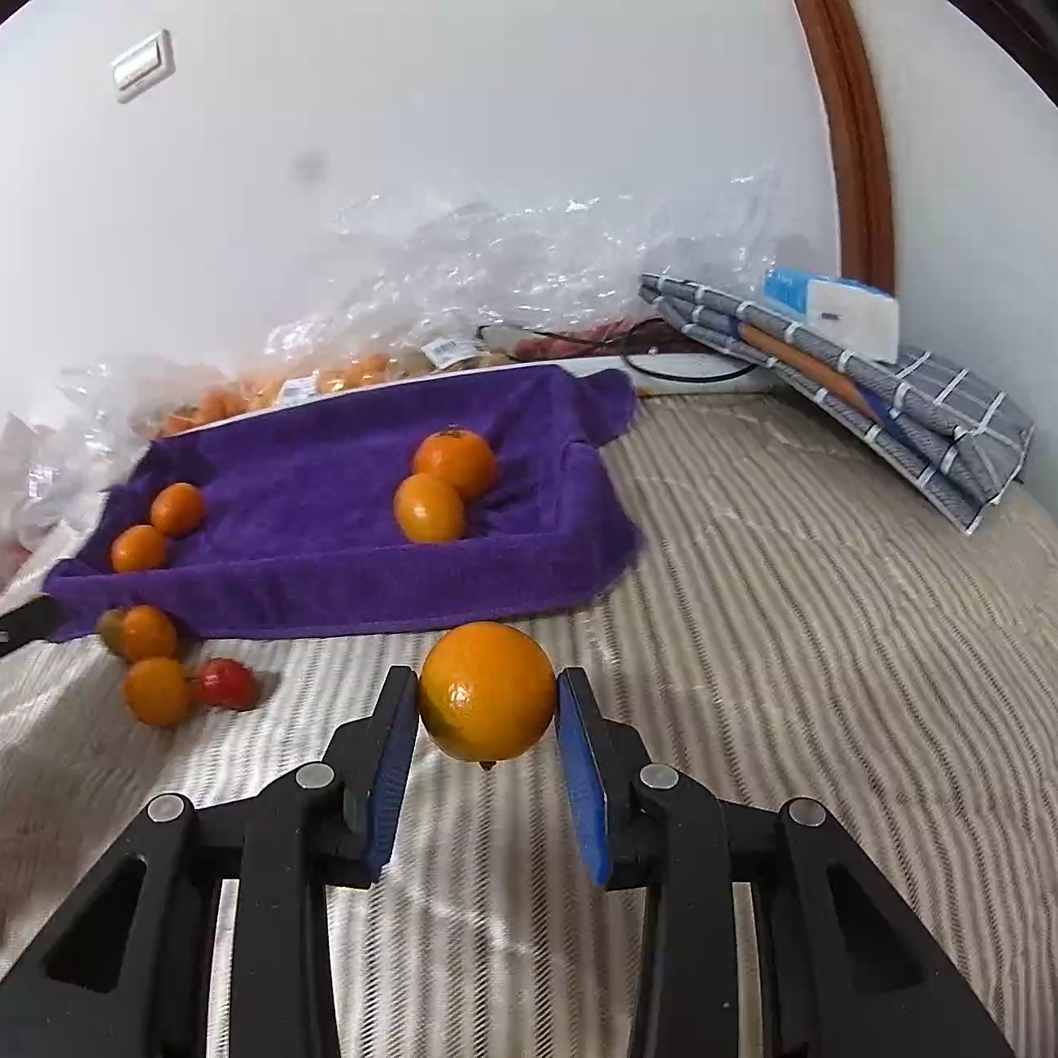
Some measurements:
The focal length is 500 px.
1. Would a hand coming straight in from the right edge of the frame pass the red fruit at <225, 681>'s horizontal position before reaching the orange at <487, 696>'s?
no
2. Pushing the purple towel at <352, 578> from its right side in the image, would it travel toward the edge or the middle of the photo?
the edge
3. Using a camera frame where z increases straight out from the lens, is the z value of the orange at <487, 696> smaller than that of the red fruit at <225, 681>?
yes
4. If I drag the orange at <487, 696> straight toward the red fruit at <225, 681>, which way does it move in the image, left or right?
left
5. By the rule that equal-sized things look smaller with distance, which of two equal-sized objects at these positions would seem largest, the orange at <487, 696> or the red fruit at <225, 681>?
the orange
